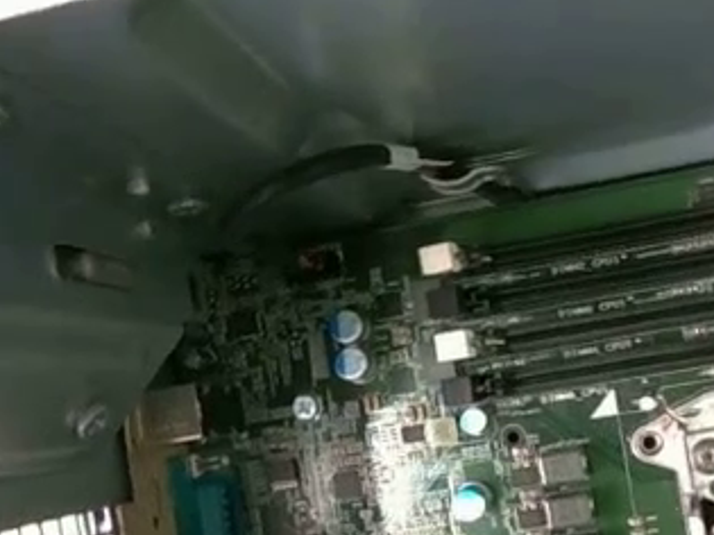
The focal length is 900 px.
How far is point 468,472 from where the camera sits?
214 mm

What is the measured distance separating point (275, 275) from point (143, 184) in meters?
0.070

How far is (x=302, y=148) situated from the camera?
0.171 m

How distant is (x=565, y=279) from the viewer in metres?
0.213

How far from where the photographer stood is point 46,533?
0.175m

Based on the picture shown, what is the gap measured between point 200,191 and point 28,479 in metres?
0.062

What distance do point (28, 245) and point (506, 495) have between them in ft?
0.406

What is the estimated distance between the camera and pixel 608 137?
196mm

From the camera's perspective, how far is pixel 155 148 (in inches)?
6.19

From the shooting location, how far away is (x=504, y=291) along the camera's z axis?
0.214m

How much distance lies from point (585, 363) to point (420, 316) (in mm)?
42

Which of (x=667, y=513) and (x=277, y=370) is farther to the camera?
(x=277, y=370)

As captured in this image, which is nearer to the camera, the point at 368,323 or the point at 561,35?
the point at 561,35

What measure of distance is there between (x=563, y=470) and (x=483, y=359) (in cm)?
3.2

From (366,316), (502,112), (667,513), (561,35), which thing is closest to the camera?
(561,35)

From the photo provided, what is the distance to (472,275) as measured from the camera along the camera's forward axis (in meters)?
0.213

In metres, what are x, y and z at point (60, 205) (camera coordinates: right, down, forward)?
(-0.046, -0.009, 0.149)

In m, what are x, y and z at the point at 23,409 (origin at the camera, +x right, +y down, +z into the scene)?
(-0.052, 0.023, 0.149)

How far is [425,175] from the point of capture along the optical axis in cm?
19.6

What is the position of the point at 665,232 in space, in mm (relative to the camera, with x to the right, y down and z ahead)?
(73, -9, 208)

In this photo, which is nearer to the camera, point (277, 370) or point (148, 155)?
point (148, 155)

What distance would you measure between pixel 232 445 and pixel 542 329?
8.4 cm

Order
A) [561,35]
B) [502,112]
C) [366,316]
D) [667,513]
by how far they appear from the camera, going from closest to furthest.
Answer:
1. [561,35]
2. [502,112]
3. [667,513]
4. [366,316]
